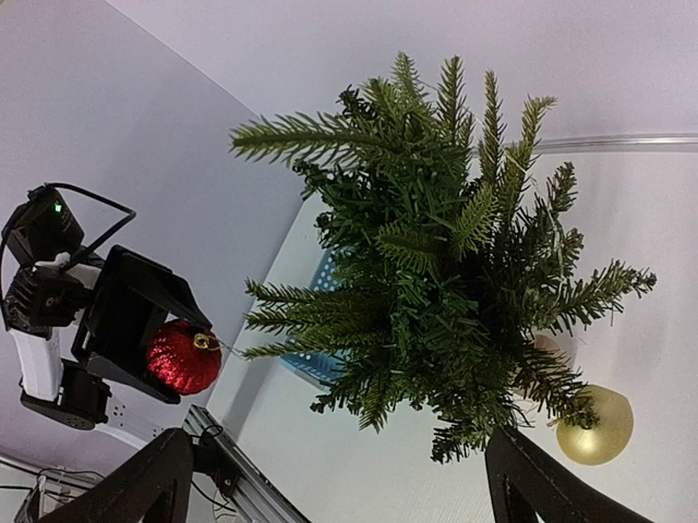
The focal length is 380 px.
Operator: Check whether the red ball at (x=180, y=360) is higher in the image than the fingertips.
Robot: Yes.
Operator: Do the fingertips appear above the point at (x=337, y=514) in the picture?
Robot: Yes.
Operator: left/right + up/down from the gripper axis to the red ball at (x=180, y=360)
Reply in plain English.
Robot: The sideways and vertical offset from the gripper's axis to the red ball at (x=180, y=360) is 108 mm to the left and 76 mm down.
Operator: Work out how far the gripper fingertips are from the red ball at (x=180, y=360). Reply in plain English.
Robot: Measured at the fingertips, my distance to the red ball at (x=180, y=360) is 179 mm.
